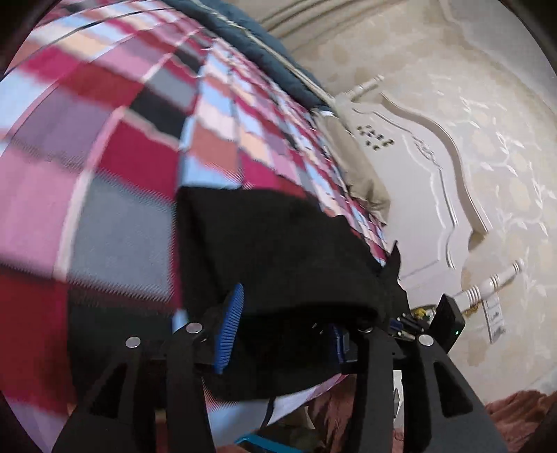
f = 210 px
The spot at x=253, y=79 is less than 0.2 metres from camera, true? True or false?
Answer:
false
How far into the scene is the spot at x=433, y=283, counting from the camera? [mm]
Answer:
745
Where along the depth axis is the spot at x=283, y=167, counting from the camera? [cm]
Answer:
31.7
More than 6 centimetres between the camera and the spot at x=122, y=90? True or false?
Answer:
true
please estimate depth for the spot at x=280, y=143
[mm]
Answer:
363
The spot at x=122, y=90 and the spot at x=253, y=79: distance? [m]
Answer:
0.463
